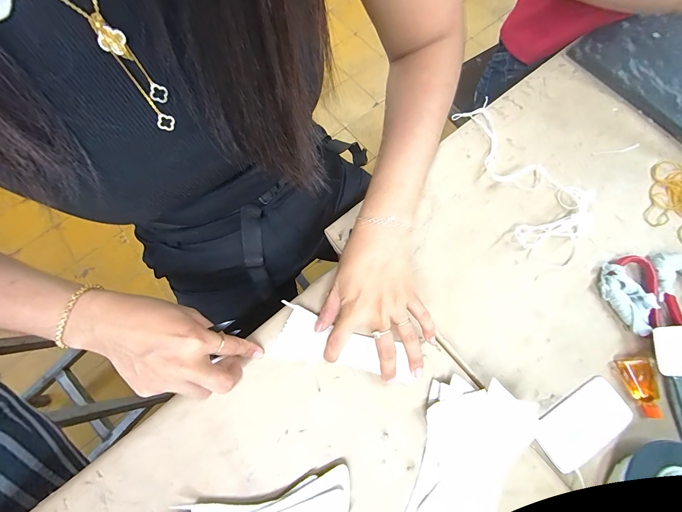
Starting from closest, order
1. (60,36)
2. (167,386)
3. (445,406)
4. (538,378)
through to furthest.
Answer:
(60,36) → (167,386) → (445,406) → (538,378)

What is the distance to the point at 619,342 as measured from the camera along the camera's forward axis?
357mm

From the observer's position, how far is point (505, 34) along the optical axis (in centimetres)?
57.0

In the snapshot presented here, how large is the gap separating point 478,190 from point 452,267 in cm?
11.9

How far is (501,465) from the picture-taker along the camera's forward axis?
0.968 ft

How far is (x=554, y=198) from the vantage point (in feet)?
1.354

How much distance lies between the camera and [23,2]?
12.9 centimetres

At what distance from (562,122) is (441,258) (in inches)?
11.12

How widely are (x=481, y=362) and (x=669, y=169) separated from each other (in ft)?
1.248

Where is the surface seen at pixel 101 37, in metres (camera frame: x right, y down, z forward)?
(-0.118, -0.108, 0.148)

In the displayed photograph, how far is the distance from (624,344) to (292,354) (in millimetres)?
388

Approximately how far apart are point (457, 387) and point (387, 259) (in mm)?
152

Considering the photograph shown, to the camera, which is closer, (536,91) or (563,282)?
(563,282)

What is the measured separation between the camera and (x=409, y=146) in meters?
0.288

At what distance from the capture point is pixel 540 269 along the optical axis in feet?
1.253

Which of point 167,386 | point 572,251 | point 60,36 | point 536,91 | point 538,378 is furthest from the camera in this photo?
point 536,91

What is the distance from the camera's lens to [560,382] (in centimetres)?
35.0

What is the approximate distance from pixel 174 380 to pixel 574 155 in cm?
55.9

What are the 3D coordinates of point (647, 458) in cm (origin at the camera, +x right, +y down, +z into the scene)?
(31.9, 21.0, 31.3)

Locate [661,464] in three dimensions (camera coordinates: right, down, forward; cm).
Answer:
(32.6, 21.2, 30.6)

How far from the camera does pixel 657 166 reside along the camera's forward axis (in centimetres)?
41.8

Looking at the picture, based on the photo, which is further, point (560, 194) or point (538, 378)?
point (560, 194)

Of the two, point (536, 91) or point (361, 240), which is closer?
point (361, 240)
